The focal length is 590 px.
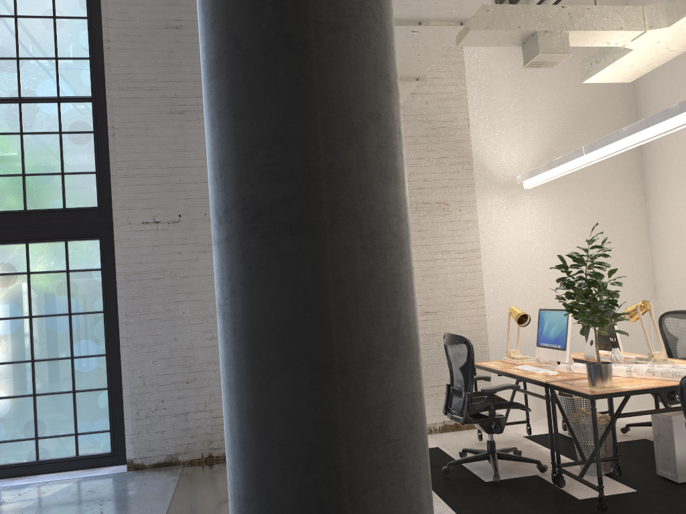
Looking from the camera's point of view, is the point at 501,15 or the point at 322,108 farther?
the point at 501,15

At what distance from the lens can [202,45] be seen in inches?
59.5

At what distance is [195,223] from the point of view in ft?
18.8

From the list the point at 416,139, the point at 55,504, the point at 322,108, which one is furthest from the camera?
the point at 416,139

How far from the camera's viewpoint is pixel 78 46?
19.5 ft

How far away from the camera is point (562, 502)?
389cm

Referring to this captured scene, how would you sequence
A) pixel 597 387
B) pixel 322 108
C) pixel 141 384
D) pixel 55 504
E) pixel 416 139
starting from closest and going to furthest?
pixel 322 108
pixel 597 387
pixel 55 504
pixel 141 384
pixel 416 139

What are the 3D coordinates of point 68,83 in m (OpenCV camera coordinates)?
(-2.73, -1.81, 5.90)

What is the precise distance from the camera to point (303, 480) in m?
1.31

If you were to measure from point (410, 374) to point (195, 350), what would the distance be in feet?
14.8

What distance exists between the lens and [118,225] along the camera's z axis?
220 inches

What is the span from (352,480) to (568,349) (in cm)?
369

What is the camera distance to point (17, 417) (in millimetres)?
5640

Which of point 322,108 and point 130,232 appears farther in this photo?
point 130,232

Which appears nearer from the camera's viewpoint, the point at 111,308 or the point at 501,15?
the point at 501,15

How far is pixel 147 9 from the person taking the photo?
5.76m

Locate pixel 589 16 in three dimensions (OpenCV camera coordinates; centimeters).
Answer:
(164, -166, 395)

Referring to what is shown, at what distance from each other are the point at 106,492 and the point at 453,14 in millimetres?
4420

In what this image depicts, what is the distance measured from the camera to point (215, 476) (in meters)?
5.08

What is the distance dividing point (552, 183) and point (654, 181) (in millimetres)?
1114

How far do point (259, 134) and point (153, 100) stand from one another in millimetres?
4827

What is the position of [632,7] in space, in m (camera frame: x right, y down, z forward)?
(1.95, -1.75, 4.02)

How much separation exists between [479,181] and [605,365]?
2862 mm
